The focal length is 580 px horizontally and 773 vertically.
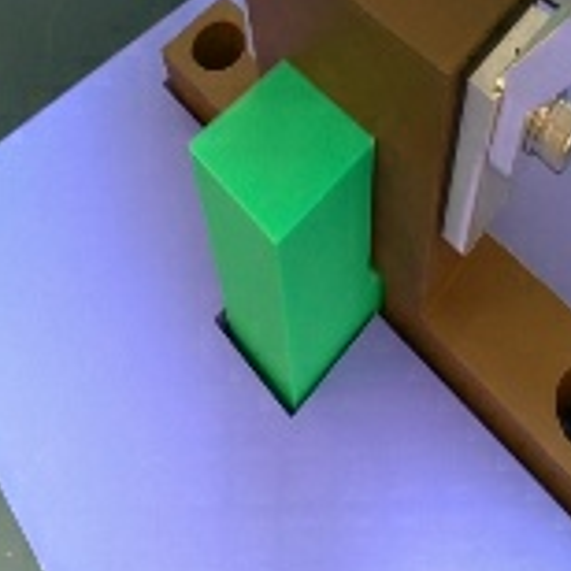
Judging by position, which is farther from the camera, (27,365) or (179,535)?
(27,365)

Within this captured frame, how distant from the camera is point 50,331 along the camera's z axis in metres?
0.176

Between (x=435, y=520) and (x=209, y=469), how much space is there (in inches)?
2.31

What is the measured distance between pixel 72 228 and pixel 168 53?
56 millimetres

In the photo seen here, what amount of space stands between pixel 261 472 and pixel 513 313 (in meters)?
0.075

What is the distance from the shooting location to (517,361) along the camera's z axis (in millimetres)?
149

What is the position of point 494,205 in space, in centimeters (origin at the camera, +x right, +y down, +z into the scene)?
(4.7, -1.3, 12.6)

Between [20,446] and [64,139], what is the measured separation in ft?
0.281

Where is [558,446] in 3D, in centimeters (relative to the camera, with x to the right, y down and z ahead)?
(6.8, 3.0, 14.0)

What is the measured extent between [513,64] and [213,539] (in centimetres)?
10.8

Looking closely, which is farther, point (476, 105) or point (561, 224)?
point (561, 224)

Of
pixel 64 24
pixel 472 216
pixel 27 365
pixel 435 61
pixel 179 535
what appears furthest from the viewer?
pixel 64 24

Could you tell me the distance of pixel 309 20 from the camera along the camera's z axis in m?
0.121

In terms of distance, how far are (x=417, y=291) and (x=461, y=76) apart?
0.056 m

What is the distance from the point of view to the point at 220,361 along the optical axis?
0.168m

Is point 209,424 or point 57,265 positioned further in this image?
point 57,265

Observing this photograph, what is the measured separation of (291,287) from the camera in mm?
128

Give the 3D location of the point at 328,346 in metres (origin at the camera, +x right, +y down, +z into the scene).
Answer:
(0.012, 0.012, 0.157)

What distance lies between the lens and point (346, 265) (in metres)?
0.143

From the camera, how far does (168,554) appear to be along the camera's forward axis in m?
0.147

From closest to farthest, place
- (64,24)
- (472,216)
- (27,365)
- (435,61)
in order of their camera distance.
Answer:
(435,61) < (472,216) < (27,365) < (64,24)

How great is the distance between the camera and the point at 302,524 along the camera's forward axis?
0.148 metres

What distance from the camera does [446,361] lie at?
0.513 feet
